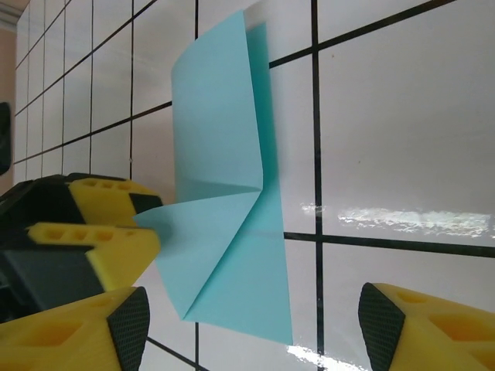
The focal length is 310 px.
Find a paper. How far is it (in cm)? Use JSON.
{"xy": [220, 260], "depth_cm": 20.6}
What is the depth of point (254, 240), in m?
0.19
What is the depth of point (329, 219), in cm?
15.4
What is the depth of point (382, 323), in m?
0.08
